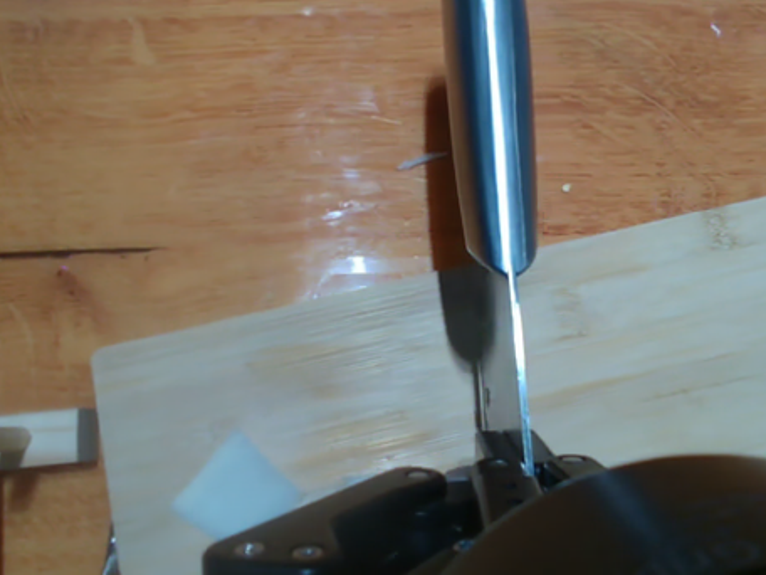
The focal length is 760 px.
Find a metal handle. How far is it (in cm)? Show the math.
Pixel: (486, 19)
Opposite edges: (451, 123), (531, 119)
Size in pixels = √((531 - 451)² + (123 - 119)²) = 80 px
Physical size ≈ 2.0 cm
Distance from the camera = focal length × physical size / size in pixels = 760 × 2.0 / 80 = 19.0 cm
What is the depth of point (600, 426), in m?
0.271
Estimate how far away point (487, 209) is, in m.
0.187
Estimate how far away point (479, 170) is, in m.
0.188
